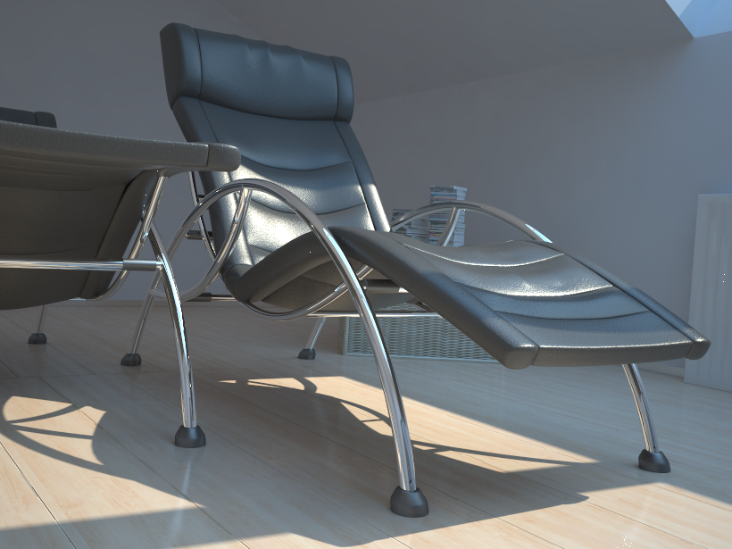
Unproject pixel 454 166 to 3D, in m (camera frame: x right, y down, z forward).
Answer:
(0.54, -0.66, 4.84)

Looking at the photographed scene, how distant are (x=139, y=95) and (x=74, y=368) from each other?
107 inches

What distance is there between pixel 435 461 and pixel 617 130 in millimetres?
2495

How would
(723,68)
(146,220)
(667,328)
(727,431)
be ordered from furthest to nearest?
1. (723,68)
2. (727,431)
3. (146,220)
4. (667,328)

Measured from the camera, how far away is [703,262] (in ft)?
10.9

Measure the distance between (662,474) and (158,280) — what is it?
5.61 feet

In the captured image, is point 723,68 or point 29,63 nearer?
point 723,68

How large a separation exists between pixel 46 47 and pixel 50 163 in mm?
3642

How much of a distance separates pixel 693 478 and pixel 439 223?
6.65 ft

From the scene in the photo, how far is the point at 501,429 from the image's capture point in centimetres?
229

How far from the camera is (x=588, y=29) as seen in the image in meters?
3.80

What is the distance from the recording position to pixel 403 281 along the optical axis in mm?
1655

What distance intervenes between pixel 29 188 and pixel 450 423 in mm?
1309

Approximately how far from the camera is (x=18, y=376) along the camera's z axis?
2.60 meters

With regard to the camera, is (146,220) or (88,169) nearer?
(88,169)

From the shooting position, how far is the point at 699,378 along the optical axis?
3.33 meters

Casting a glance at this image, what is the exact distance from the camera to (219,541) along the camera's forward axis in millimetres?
1328

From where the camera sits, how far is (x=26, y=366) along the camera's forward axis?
2.79 metres

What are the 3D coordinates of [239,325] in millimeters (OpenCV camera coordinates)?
(-711, 286, 4442)

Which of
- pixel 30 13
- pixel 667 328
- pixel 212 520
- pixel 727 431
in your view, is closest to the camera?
pixel 212 520

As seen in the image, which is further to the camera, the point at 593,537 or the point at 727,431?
the point at 727,431

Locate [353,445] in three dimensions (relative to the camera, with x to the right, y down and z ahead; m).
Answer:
(-0.03, 0.43, 2.01)

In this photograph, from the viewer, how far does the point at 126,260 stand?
6.66 ft
